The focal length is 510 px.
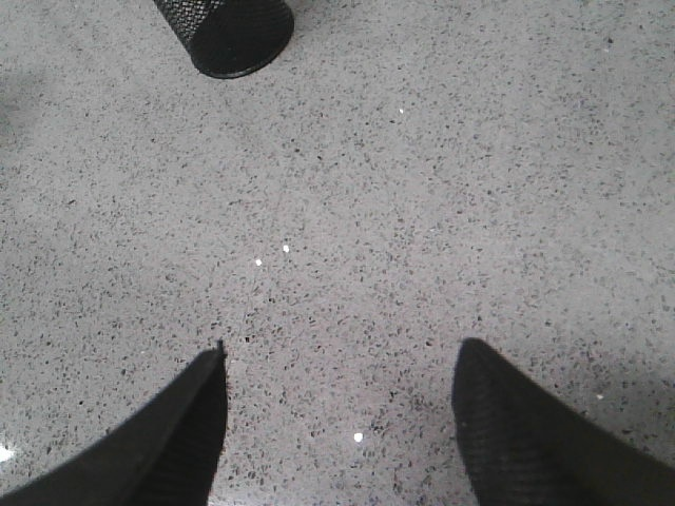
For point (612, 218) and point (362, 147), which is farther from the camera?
point (362, 147)

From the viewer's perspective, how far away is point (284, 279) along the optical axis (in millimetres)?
290

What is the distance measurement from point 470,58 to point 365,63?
69 millimetres

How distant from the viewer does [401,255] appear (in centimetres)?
27.8

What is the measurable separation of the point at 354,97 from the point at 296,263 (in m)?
0.120

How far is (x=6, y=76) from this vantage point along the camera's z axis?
44.6 cm

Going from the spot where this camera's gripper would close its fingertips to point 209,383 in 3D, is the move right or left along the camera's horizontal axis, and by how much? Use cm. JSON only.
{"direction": "left", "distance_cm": 2.6}

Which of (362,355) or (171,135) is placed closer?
(362,355)

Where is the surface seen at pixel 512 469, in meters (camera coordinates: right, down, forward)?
(0.028, 0.037, 0.084)

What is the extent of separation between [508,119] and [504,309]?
0.115 m

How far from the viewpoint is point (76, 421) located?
0.284 metres

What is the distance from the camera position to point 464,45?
0.333m

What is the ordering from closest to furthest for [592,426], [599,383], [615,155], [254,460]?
[592,426] → [599,383] → [254,460] → [615,155]

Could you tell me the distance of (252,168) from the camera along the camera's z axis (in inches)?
13.07

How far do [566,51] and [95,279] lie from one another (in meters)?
0.319

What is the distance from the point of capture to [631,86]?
0.289m

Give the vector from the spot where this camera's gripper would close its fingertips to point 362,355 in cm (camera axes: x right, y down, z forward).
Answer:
(1.0, 2.5, 14.2)

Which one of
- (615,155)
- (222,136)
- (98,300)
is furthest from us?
(222,136)

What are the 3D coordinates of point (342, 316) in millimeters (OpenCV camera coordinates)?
(0, 39, 271)

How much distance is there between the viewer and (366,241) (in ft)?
0.944

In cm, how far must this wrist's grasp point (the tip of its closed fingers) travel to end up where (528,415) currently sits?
4.6

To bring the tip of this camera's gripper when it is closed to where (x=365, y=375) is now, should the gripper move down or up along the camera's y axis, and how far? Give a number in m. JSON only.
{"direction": "down", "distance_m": 0.034}

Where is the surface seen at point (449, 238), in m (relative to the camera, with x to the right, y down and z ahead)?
(0.058, -0.002, 0.276)

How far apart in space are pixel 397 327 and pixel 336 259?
0.052m

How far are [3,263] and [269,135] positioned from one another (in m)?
0.198

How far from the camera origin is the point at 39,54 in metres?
0.448

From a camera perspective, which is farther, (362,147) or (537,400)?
(362,147)
